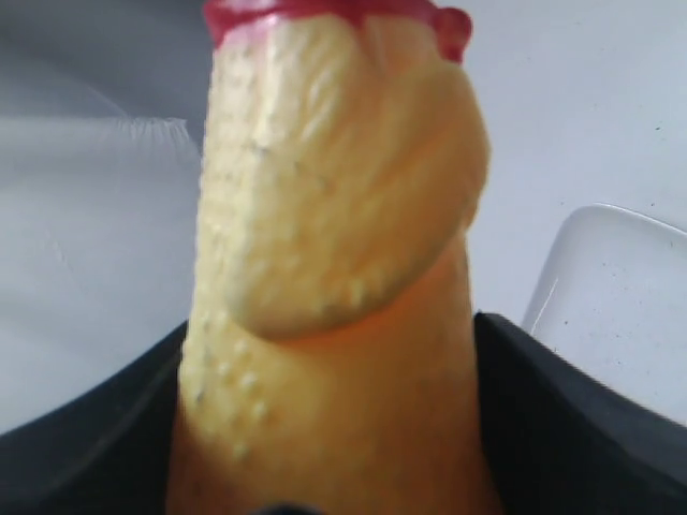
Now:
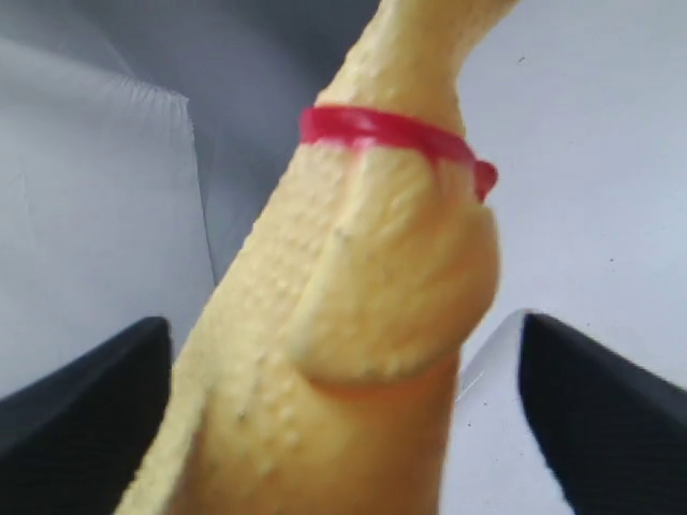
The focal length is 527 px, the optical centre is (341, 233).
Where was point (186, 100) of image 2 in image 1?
[183, 122]
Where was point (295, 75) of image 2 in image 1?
hidden
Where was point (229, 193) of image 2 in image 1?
hidden
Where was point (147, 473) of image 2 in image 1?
moved
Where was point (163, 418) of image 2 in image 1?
moved
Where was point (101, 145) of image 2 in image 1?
[117, 190]
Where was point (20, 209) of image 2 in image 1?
[62, 274]
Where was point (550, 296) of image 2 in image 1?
[602, 190]
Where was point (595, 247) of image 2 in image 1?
[635, 120]
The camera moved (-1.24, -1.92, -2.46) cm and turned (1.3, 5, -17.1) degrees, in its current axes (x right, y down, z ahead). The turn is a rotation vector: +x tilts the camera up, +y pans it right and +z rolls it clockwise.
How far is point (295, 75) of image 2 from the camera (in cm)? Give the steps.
In image 1: hidden, so can't triangulate
Depth by eye ≈ 88.0 cm
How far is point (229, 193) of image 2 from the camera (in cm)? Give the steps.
In image 1: hidden, so can't triangulate
Depth by eye ≈ 83.6 cm
